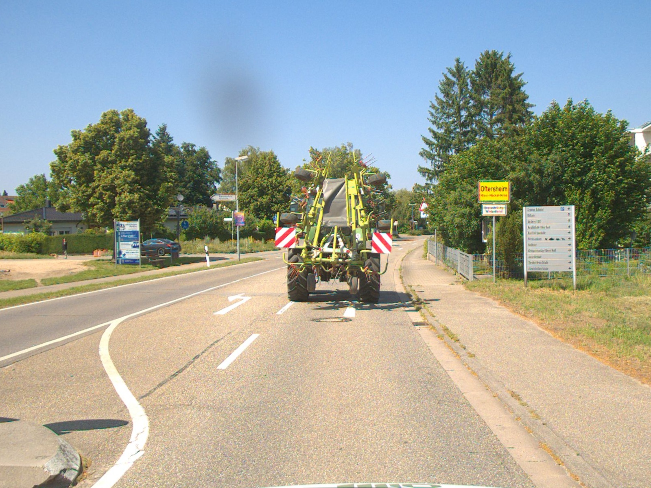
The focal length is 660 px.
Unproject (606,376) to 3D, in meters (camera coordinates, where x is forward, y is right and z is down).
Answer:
(7.07, 3.07, 1.38)

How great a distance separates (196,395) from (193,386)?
404 mm

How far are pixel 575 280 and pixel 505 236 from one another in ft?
8.39

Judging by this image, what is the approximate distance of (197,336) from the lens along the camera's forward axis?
1061 cm

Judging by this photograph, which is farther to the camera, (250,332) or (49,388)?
(250,332)

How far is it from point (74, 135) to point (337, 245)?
112 feet

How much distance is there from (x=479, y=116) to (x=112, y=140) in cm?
3834

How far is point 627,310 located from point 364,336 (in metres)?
6.01

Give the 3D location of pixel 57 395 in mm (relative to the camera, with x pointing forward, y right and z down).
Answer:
(6662, -2661, 1437)

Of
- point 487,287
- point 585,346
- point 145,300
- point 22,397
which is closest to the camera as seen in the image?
point 22,397

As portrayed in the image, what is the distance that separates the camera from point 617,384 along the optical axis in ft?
21.8

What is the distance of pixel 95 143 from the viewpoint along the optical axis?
43.9 metres

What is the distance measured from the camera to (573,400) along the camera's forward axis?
6.10m

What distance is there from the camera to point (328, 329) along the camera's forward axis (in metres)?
11.5

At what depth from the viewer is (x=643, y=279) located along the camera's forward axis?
64.4ft

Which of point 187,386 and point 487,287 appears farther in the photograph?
point 487,287

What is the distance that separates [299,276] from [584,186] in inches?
537

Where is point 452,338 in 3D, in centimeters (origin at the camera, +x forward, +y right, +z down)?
(1031, 200, 143)

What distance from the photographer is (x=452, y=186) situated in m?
27.1

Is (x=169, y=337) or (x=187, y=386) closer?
(x=187, y=386)

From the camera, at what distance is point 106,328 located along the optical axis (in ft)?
37.9

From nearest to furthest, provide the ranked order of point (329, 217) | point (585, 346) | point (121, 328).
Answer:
point (585, 346)
point (121, 328)
point (329, 217)

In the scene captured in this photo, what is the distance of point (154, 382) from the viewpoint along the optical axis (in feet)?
23.7
